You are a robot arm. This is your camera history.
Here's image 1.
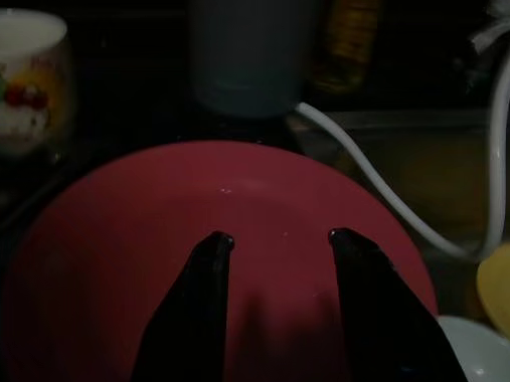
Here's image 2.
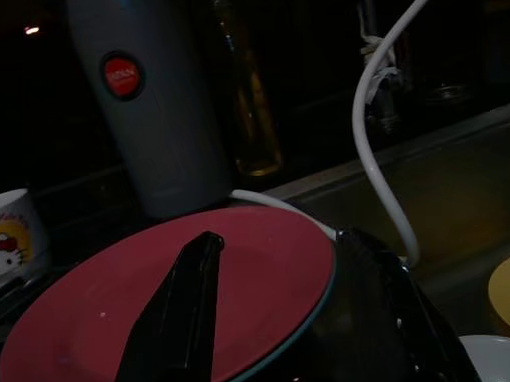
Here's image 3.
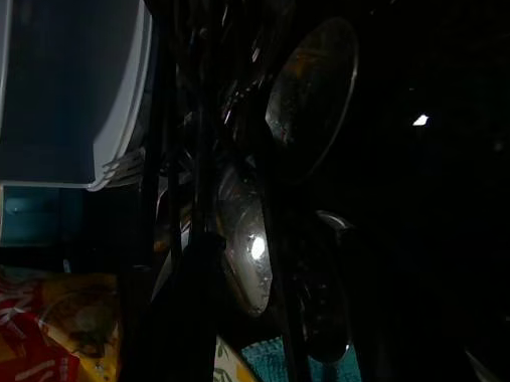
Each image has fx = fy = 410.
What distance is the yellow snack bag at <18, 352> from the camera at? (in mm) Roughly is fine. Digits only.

284

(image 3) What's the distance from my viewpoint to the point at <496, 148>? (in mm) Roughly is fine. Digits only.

101

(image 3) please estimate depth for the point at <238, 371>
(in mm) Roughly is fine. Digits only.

180

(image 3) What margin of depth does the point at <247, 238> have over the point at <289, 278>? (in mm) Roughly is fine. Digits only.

39

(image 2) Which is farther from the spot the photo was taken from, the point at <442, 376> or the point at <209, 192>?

point at <209, 192>

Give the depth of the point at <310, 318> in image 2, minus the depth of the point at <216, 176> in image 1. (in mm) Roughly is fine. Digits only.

-93

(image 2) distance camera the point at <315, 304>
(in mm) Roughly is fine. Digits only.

206

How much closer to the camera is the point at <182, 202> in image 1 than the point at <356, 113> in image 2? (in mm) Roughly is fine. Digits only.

106

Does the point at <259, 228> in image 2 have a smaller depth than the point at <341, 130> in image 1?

yes

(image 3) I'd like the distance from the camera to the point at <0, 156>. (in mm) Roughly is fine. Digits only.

285

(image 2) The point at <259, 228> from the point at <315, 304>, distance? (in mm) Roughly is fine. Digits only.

127

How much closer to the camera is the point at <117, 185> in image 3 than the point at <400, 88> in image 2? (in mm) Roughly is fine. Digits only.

185

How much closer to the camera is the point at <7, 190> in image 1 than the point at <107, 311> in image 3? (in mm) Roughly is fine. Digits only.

66

